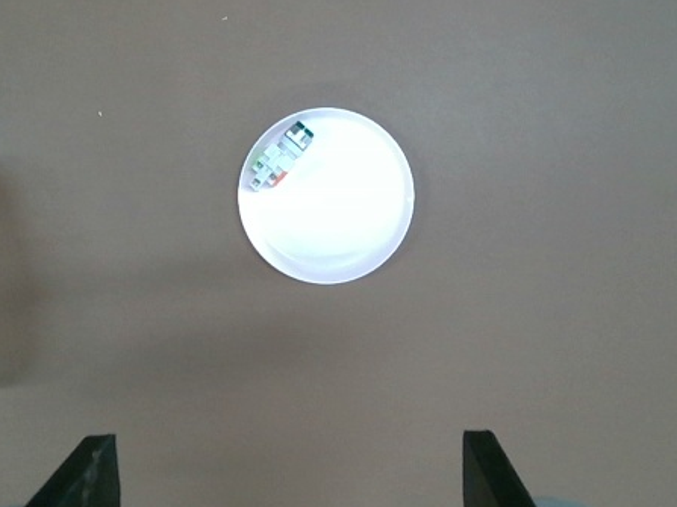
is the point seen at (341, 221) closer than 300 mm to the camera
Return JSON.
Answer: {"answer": false}
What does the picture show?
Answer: It looks down at a plain grey-brown surface with a white plate holding a small item, and two dark gripper fingers at the bottom edge.
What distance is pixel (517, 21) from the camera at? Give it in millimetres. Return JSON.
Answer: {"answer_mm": 606}
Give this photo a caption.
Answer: A small white object with coloured parts rests near the rim of a round white plate.
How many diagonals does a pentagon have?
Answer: A pentagon has five diagonals.
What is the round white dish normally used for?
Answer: Serving or holding food
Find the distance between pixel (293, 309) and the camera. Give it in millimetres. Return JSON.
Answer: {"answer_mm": 645}
